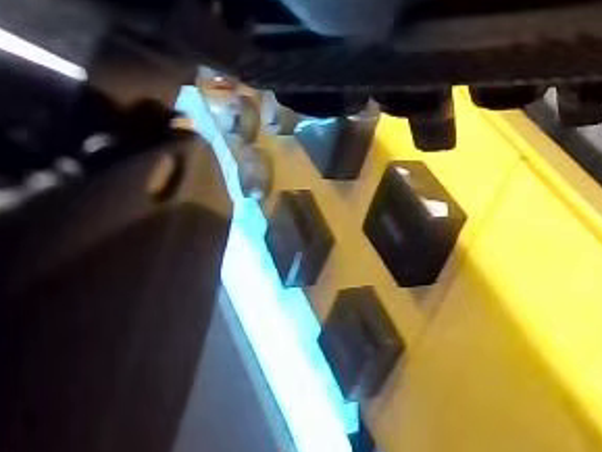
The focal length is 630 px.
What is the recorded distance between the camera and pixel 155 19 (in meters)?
0.06

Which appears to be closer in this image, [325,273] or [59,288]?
[59,288]

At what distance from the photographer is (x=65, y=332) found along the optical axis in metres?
0.07

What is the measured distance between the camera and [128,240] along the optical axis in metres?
0.07

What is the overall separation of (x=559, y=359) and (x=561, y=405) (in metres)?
0.04

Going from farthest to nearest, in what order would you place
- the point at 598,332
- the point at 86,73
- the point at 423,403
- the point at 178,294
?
the point at 423,403, the point at 598,332, the point at 178,294, the point at 86,73

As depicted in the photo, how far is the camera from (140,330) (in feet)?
0.25

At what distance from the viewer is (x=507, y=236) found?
62.2 cm

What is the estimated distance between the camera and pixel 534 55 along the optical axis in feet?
0.21

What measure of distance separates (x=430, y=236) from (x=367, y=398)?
0.994ft

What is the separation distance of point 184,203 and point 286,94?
0.04m

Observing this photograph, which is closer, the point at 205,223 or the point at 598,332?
the point at 205,223

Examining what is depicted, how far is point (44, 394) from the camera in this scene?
6.7 cm

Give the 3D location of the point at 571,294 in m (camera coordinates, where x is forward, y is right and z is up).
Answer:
(0.551, 0.250, -0.064)

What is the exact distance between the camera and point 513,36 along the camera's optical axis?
0.06m

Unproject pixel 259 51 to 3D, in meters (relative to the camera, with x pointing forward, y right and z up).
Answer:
(0.070, -0.004, 0.019)

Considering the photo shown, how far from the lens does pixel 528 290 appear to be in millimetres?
598

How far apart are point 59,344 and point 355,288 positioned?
80.0 centimetres

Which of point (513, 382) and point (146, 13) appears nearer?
point (146, 13)

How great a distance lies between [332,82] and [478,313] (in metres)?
0.63

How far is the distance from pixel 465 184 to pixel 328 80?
621 mm

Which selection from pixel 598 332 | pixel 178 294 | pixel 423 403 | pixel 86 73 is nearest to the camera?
pixel 86 73

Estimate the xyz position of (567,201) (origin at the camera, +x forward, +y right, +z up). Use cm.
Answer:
(54.7, 24.5, 2.3)
